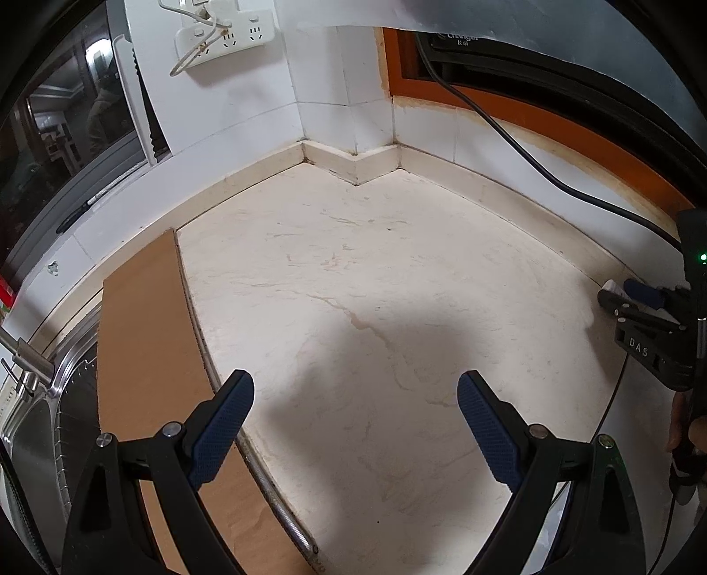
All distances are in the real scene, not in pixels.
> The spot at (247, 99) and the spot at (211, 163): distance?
~121mm
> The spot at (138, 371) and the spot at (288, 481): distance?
~189mm
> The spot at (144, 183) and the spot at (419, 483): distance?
~498mm
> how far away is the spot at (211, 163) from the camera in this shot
~359mm
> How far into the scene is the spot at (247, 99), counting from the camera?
~323mm
